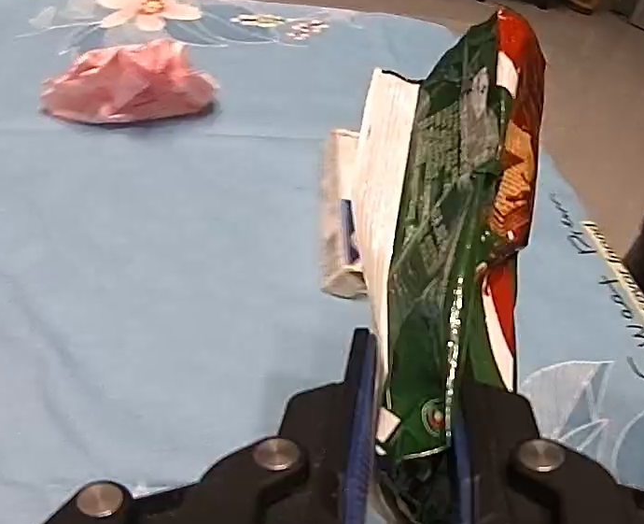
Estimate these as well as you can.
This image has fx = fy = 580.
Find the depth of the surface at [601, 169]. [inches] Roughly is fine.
About 51 in from the camera.
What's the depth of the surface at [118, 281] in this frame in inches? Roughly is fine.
12 in or so.
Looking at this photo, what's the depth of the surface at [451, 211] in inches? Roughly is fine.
Around 4 in.
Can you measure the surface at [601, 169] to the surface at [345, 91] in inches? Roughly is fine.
Around 42 in, point to point.
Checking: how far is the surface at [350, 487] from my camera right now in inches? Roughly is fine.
Its depth is about 3 in.
